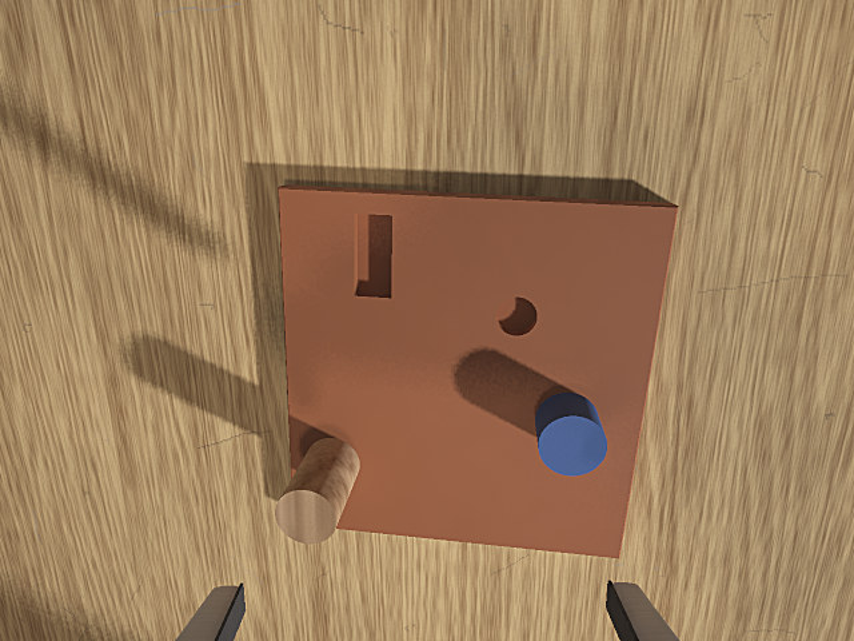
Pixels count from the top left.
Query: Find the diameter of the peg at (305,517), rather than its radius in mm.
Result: 20
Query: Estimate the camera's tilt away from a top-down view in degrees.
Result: 19
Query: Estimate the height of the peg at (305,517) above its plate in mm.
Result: 32
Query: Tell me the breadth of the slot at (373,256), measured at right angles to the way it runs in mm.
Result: 12
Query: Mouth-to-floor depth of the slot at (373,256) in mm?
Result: 5
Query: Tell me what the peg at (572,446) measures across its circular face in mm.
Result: 21
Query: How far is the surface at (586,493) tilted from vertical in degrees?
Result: 90
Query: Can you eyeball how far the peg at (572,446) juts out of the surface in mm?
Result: 17
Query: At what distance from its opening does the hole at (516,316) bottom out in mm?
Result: 4
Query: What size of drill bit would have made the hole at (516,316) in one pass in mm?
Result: 13
